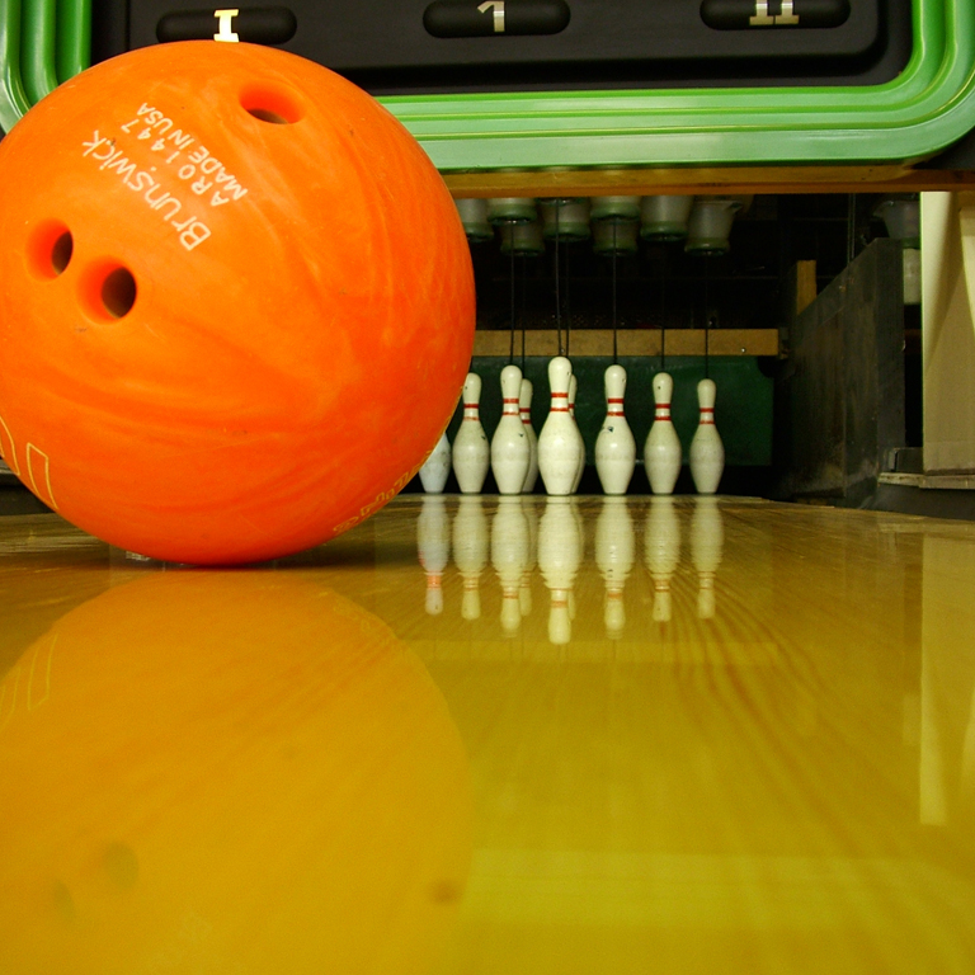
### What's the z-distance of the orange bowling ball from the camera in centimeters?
57.7 cm

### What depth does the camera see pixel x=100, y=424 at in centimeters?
59.5 cm

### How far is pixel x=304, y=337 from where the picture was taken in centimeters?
58.6 cm

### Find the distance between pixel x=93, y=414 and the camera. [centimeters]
59.4 cm

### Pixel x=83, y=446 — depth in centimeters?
60.3 cm

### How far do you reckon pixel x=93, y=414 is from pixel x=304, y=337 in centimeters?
9.3 cm

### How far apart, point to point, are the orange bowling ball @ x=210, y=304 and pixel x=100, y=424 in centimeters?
7.0 cm

